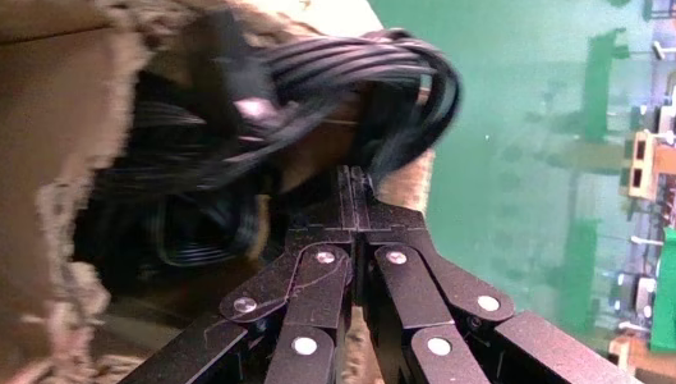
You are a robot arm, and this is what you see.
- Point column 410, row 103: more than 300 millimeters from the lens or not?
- no
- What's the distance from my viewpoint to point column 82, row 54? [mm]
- 121 millimeters
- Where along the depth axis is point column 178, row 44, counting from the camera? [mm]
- 118 millimeters
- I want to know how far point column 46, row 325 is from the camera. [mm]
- 117 millimeters
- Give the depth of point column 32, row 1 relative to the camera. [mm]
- 101 millimeters
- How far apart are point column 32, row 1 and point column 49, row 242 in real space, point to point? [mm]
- 52 millimeters
